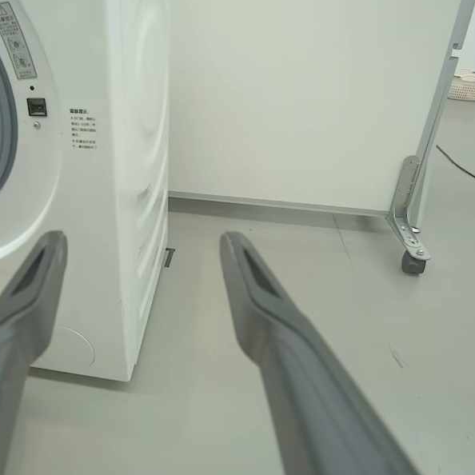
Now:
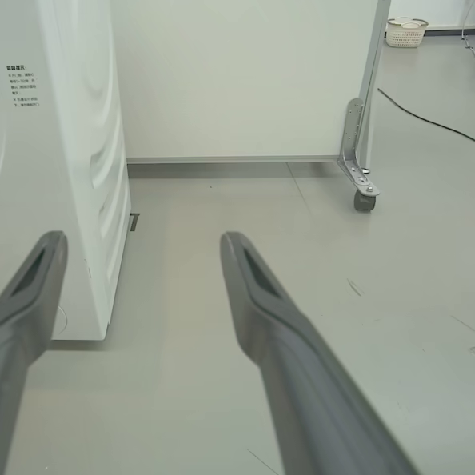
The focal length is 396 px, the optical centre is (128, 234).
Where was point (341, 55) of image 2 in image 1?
[402, 111]
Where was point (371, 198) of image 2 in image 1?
[421, 262]
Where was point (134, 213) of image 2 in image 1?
[170, 248]
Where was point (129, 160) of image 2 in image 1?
[171, 194]
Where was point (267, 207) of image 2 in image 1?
[308, 257]
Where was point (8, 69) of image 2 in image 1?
[71, 111]
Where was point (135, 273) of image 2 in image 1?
[166, 311]
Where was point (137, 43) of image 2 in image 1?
[193, 82]
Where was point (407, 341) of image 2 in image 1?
[451, 424]
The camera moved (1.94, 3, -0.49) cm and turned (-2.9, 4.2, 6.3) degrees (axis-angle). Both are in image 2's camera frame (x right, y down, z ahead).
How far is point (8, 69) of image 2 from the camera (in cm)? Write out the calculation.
Match in image 1: (71, 111)
Lens distortion: small
Corrected for the turn = (71, 111) rotated by (2.9, -4.2, -6.3) degrees = (25, 96)
Shift in y = 96 - 69 = 27 px
Pixels from centre = 96 - 234 = -138 px
Depth = (focal length * move down - pixels from centre * move ahead) / shift = (396 * 3 - (-138) * (-0.49)) / 27 = (1188 - 67.62) / 27 = 1120.38 / 27 = 41.5 cm
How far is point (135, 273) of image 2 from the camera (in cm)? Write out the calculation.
Match in image 1: (166, 311)
Lens distortion: small
Corrected for the turn = (166, 311) rotated by (2.9, -4.2, -6.3) degrees = (144, 287)
Shift in y = 287 - 273 = 14 px
Pixels from centre = 287 - 234 = 53 px
Depth = (focal length * move down - pixels from centre * move ahead) / shift = (396 * 3 - 53 * (-0.49)) / 14 = (1188 - (-25.97)) / 14 = 1213.97 / 14 = 86.7 cm
